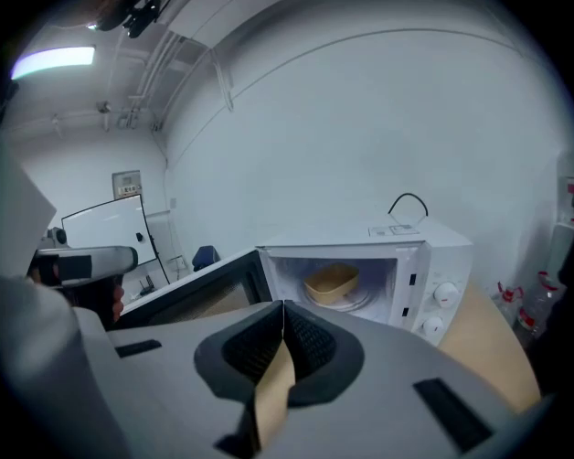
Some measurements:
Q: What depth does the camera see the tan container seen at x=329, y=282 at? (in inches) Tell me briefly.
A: Looks like 17.2 in.
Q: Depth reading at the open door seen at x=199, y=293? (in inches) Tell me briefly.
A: Close to 8.6 in.
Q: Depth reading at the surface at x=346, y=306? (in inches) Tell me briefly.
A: The depth is 12.6 in.
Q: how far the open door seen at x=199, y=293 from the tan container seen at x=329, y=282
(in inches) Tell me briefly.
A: roughly 15.0 in
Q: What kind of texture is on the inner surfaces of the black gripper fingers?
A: They have a dark, bumpy, grid-like texture.
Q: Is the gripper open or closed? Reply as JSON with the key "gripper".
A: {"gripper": "open"}
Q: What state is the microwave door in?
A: Wide open
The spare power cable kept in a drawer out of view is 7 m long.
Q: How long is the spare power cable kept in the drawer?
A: 7 m
